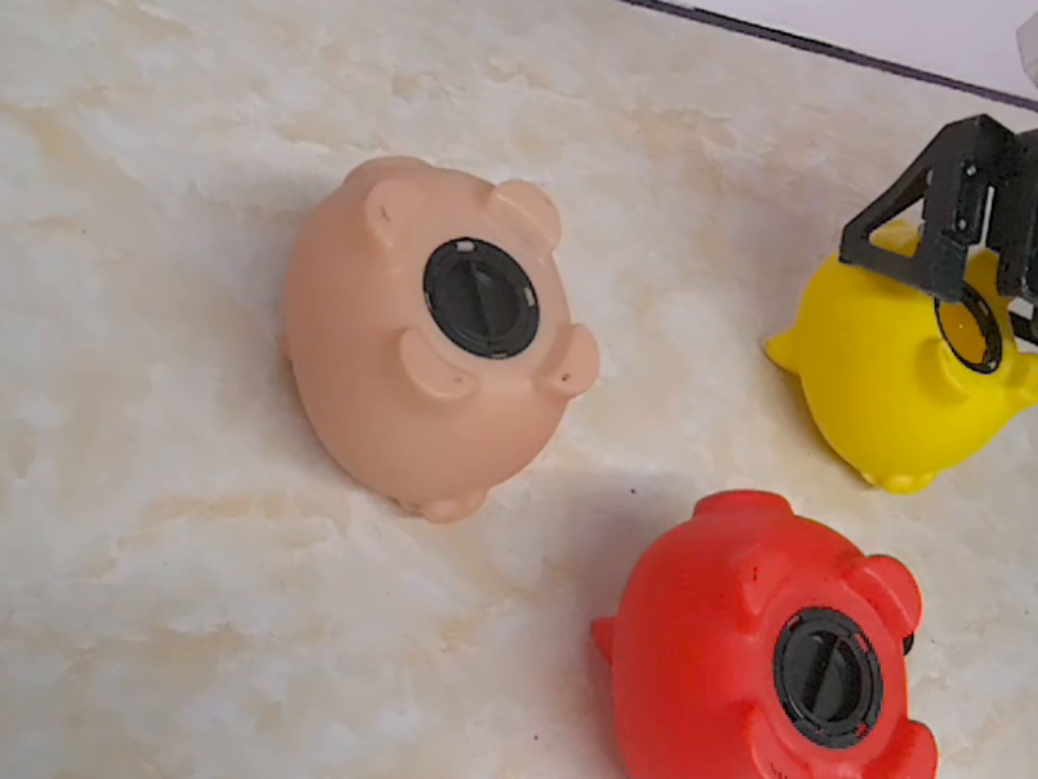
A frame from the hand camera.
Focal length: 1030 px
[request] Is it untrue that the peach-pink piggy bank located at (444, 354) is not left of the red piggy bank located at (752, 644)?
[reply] yes
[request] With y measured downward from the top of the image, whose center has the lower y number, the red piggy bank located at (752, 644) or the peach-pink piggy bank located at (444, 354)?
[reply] the peach-pink piggy bank
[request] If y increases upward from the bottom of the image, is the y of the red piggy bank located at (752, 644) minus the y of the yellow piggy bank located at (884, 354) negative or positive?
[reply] negative
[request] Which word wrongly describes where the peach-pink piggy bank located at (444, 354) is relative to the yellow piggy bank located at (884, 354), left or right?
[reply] right
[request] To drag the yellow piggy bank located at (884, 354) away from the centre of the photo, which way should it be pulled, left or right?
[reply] right
